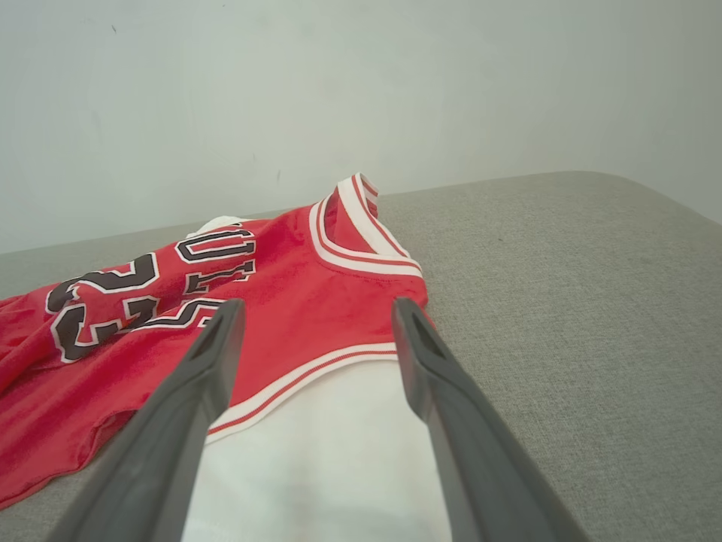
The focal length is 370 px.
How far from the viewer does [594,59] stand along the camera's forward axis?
0.52m

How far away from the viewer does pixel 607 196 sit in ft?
1.25

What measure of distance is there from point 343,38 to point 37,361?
49.3cm

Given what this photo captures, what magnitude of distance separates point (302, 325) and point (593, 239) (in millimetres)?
240

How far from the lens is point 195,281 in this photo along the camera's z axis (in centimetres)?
25.8

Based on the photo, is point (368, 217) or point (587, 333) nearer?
point (587, 333)

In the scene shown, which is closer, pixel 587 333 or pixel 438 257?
pixel 587 333

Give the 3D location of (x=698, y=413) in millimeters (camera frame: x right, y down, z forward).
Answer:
(158, 67, 179)

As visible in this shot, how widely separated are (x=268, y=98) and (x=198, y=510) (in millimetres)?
507

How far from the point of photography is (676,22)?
19.44 inches

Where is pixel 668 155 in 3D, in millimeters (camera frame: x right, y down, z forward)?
(474, -178, 588)

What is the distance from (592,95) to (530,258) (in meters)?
0.40

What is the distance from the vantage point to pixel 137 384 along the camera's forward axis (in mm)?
205

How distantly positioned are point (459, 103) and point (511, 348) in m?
0.43

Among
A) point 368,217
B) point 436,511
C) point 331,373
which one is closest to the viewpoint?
point 436,511

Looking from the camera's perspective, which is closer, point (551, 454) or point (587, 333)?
point (551, 454)

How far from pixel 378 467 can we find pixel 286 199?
491mm

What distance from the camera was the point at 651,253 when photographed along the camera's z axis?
0.28m

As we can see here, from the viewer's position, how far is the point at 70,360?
228 mm

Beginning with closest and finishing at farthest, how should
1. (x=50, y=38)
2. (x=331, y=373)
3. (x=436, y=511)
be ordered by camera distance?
(x=436, y=511) → (x=331, y=373) → (x=50, y=38)

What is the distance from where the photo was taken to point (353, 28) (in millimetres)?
482

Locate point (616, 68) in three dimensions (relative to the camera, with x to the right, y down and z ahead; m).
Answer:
(0.353, -0.280, 0.522)

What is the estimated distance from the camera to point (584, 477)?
0.16 metres
